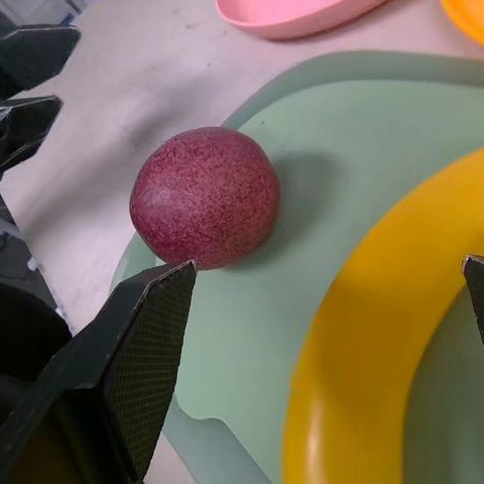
Operator: How wide is the fruit near [204, 207] from the gripper's point of view in cm? Round it.
Robot: 6 centimetres
Operator: Please compute the straight-line distance between the curved yellow toy banana near [398, 282] and the fruit near [204, 207]. Measure in cm. Round it.
Robot: 8 centimetres
Operator: I want to know how far the fruit near [204, 207] is from the camera. Measure in cm. Round it.
Robot: 16 centimetres
